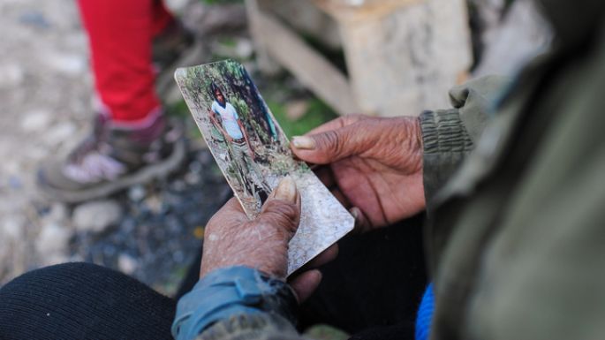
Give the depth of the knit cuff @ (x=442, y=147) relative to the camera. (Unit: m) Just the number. 0.9
